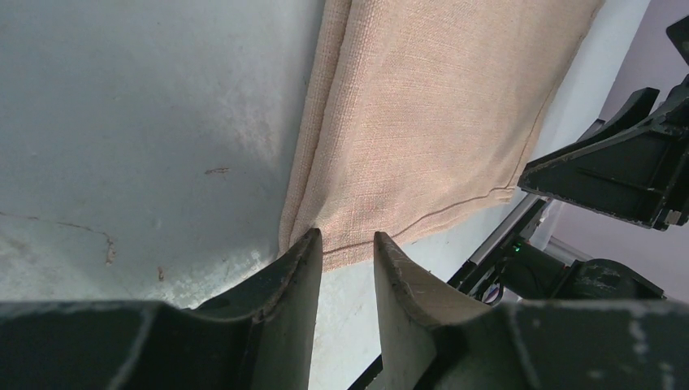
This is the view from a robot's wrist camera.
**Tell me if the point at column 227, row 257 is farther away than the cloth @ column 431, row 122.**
no

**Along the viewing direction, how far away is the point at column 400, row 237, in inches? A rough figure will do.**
around 8 in

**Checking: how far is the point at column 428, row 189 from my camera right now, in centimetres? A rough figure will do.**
around 20 cm

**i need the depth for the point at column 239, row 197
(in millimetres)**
around 117 mm

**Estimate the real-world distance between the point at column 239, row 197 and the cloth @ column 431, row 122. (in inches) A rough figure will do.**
around 4 in

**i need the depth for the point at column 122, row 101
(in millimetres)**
around 80 mm

